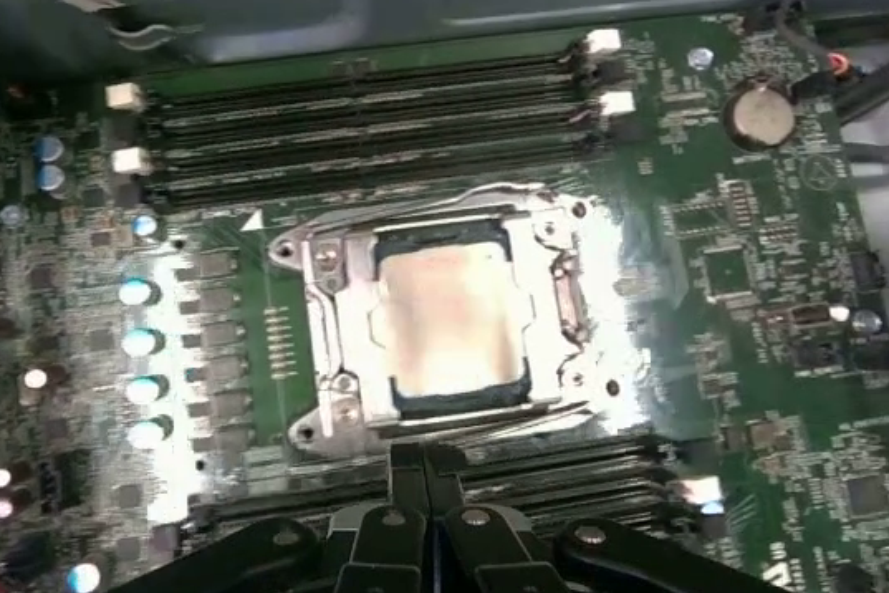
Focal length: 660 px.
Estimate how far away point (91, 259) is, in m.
0.20
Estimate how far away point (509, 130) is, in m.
0.21
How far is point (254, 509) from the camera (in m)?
0.19
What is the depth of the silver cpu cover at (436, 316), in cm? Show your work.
Physical size ≈ 8.3 cm
Edge pixels: (312, 337), (580, 292)
Size in pixels = √((580 − 312)² + (337 − 292)²) = 272 px
Depth = focal length × physical size / size in pixels = 660 × 8.3 / 272 = 20.1 cm
